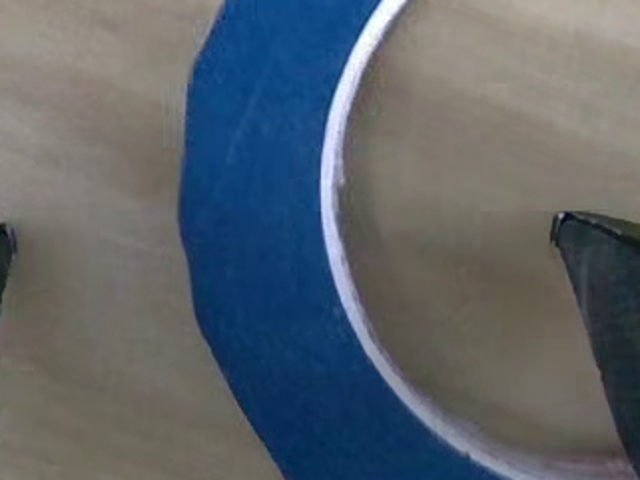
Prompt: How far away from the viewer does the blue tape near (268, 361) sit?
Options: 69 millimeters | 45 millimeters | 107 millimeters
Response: 107 millimeters

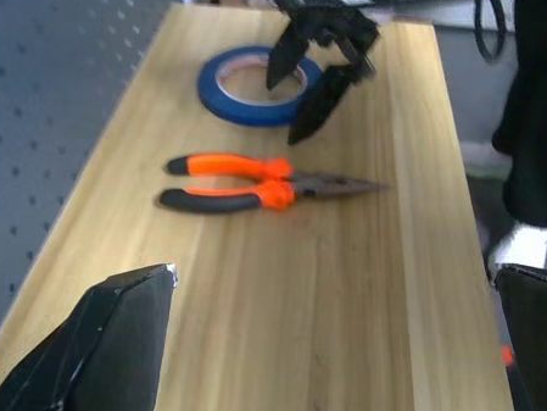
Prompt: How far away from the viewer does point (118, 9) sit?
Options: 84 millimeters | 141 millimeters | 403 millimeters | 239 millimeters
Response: 403 millimeters

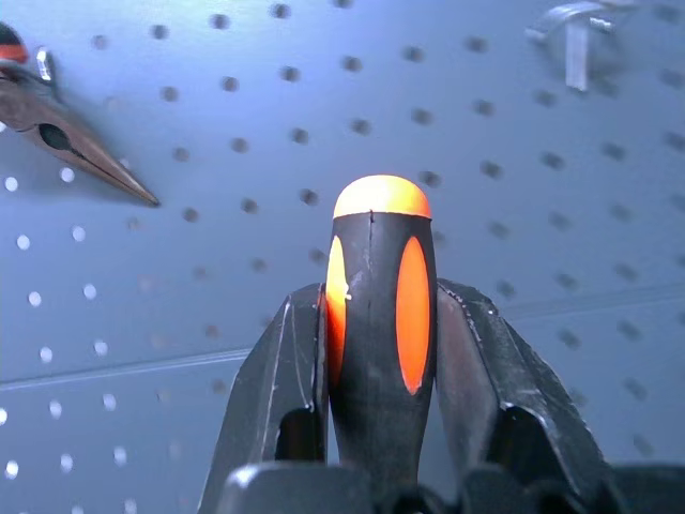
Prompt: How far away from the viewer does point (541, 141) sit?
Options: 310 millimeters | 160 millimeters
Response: 160 millimeters

